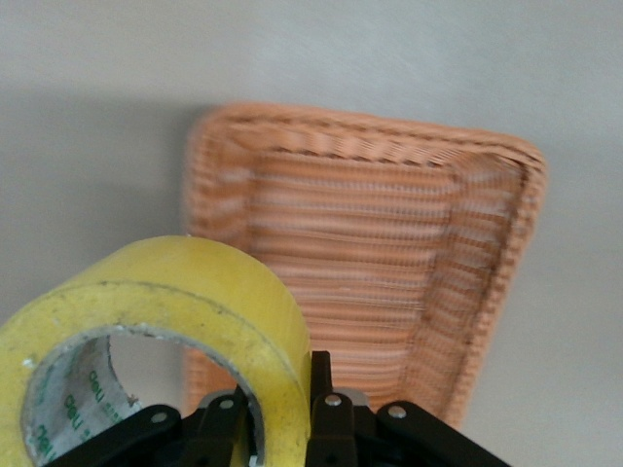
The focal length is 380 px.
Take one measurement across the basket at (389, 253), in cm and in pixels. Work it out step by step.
Actual size ~ 24.2 cm
Edges: (185, 211), (508, 287)
Apparent size = sqrt((508 - 185)**2 + (287 - 211)**2) = 332 px
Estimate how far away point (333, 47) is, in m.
0.269
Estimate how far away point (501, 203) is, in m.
0.280
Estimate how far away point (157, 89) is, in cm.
26.6
